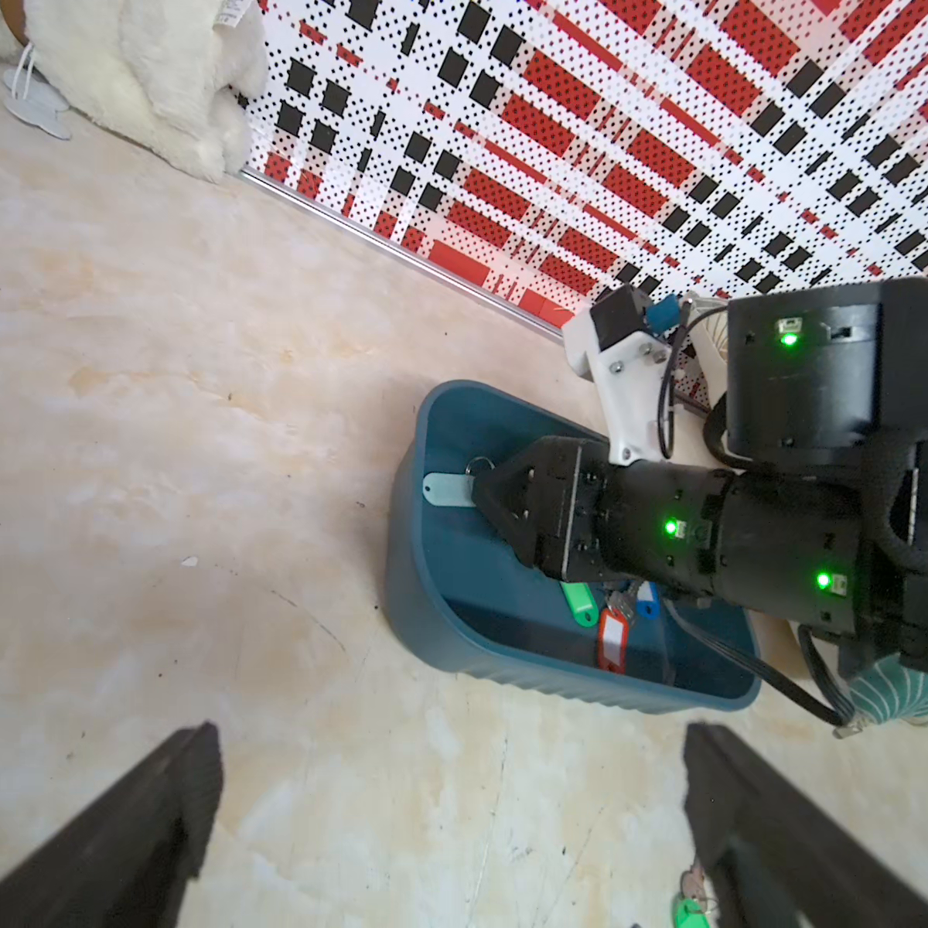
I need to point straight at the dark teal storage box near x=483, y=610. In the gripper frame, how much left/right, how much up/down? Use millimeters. The gripper should go 23 mm right and 136 mm down.
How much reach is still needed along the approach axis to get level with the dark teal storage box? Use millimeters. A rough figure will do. Roughly 186 mm ahead of the tips.
